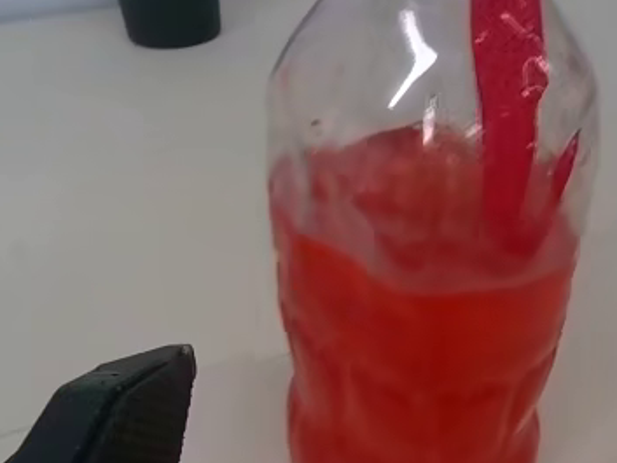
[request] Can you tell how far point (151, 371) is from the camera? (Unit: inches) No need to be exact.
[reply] 3 in.
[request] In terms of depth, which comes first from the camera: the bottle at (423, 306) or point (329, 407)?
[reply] The bottle at (423, 306).
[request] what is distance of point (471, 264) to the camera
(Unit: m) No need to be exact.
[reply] 0.11 m.
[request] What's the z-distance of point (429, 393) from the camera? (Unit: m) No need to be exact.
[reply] 0.13 m.
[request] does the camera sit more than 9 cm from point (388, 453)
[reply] Yes.
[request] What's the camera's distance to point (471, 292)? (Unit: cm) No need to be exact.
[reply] 11 cm.
